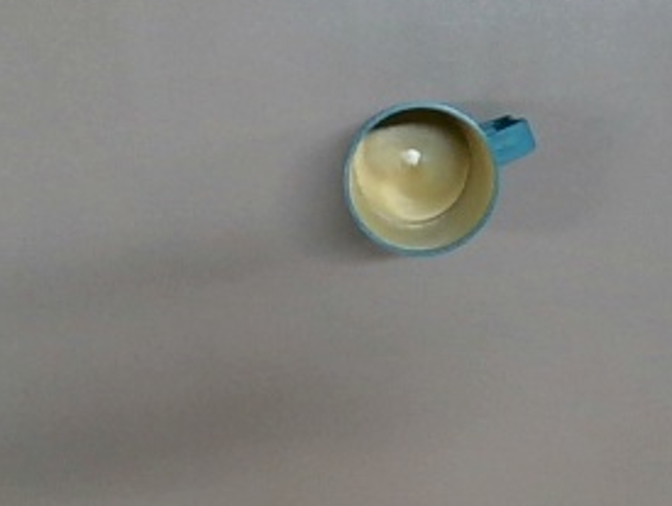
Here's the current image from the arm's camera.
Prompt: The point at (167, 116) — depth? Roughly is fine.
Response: Approx. 60 centimetres

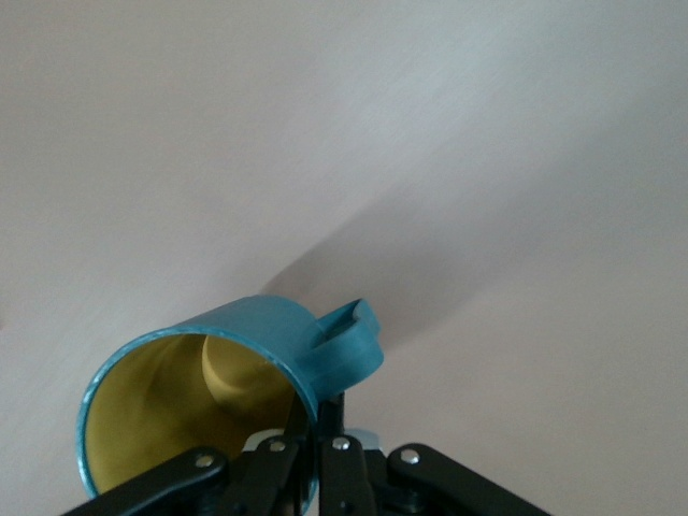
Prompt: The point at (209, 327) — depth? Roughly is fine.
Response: Approx. 14 centimetres

